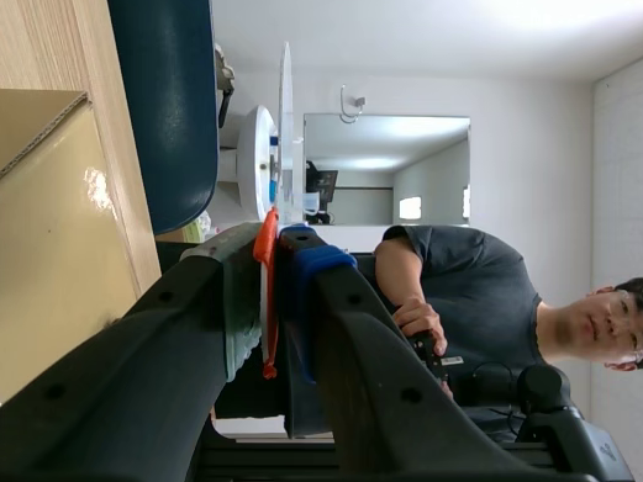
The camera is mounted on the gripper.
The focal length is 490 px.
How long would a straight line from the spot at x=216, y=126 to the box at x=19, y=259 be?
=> Approx. 0.503 m.
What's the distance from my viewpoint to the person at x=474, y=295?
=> Approx. 1.078 m.
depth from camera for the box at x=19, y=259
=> Approx. 0.131 m.
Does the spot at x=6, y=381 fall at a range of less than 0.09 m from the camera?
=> No.
